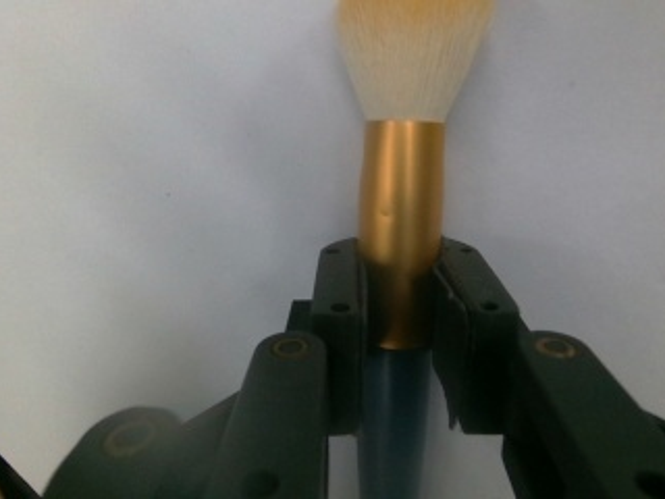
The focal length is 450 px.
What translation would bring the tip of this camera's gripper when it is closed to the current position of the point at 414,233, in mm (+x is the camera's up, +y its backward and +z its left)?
(9, 32, 0)

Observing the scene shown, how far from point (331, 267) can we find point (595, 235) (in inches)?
2.53

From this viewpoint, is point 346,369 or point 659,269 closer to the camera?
point 346,369

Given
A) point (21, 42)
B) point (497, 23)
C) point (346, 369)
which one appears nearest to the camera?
point (346, 369)

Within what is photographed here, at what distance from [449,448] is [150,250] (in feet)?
0.303

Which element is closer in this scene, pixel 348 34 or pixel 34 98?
pixel 348 34

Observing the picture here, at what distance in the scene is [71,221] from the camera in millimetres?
120

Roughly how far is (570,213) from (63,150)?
0.410 feet

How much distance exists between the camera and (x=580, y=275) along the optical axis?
10.2 cm

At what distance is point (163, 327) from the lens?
12.1 cm

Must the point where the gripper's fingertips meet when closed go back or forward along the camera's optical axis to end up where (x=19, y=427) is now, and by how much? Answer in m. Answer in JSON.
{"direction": "forward", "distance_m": 0.022}

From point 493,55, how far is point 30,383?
0.488 feet

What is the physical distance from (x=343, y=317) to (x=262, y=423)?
0.020 metres

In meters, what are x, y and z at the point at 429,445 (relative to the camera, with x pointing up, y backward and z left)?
(-0.051, -0.116, -0.025)

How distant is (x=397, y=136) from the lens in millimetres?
79

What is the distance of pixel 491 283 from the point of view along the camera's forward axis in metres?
0.073

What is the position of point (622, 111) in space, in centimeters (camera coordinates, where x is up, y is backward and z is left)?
(3.0, -9.5, -6.3)

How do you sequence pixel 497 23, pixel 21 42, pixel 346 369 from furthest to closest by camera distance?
pixel 21 42 → pixel 497 23 → pixel 346 369

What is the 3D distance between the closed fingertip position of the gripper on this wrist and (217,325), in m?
0.047

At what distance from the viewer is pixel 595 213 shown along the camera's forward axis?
99 millimetres

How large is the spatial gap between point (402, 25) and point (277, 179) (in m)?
0.046

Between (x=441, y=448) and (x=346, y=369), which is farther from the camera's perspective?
(x=441, y=448)

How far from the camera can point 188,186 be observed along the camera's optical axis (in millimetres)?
114

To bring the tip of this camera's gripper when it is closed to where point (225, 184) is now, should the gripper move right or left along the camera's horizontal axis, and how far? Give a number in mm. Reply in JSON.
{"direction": "left", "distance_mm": 41}

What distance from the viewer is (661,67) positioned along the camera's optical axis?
92mm

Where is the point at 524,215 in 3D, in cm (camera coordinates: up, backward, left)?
(0.8, -10.2, -4.4)

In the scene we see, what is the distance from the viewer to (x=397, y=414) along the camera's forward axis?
8.5 centimetres
